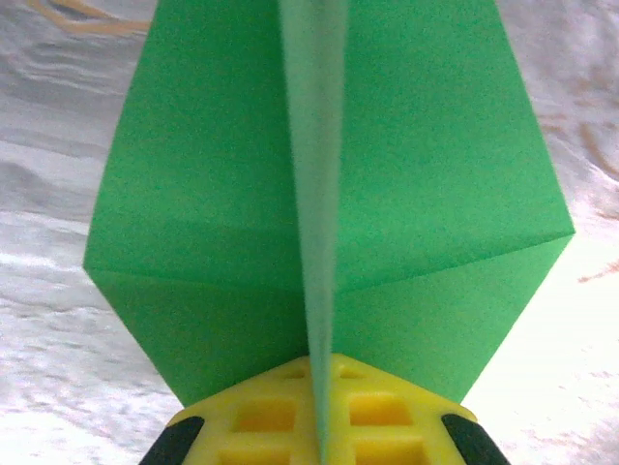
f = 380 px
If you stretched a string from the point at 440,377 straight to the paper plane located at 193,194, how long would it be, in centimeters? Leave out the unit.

6.9

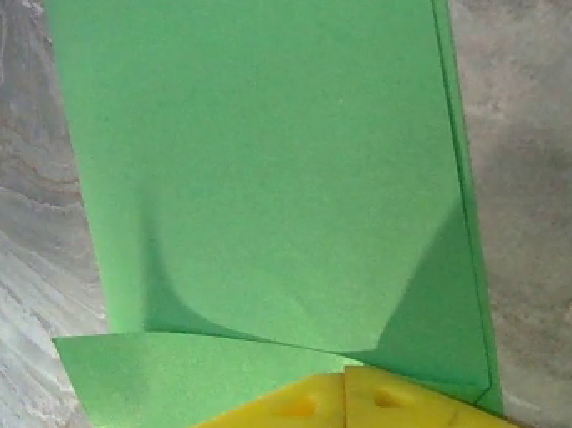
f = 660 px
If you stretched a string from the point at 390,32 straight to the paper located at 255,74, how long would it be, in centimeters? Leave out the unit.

2.6

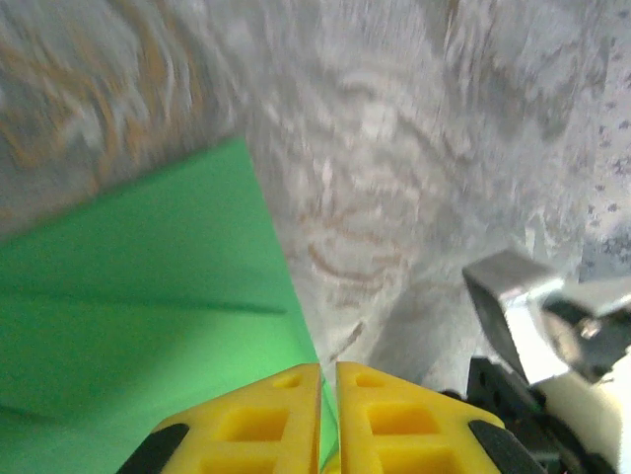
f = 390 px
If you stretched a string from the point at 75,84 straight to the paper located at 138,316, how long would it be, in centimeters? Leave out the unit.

5.6

